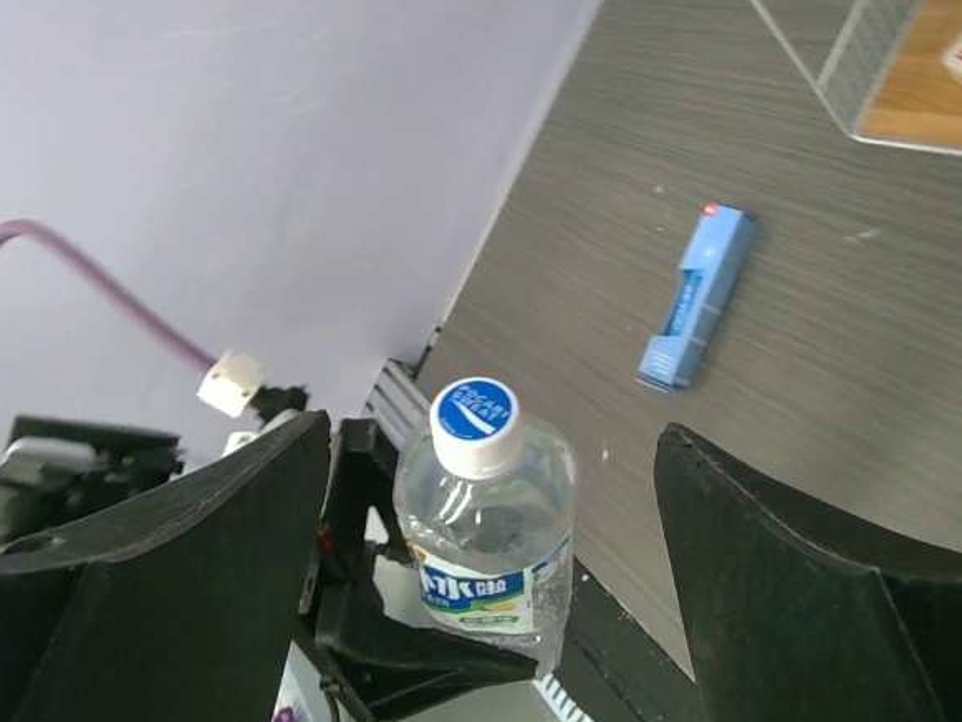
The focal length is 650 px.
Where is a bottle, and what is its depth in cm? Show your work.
Location: (485, 479)
Opposite edges: (399, 521), (571, 530)
Apparent size = sqrt((571 - 399)^2 + (530 - 521)^2) = 172 px
Real size: about 6.3 cm
Depth = focal length * real size / apparent size = 650 * 6.3 / 172 = 23.8 cm
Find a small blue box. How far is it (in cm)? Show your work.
Location: (721, 244)
Opposite edges: (657, 388), (735, 210)
Apparent size = sqrt((735 - 657)^2 + (388 - 210)^2) = 194 px
Real size: about 16.6 cm
Depth = focal length * real size / apparent size = 650 * 16.6 / 194 = 55.6 cm
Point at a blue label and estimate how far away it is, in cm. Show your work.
Location: (477, 406)
Opposite edges: (439, 409), (510, 409)
Apparent size = 510 - 439 = 71 px
Real size: about 2.4 cm
Depth = focal length * real size / apparent size = 650 * 2.4 / 71 = 22.0 cm
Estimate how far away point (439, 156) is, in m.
0.82
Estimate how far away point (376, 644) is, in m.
0.26
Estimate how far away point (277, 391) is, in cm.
24.9
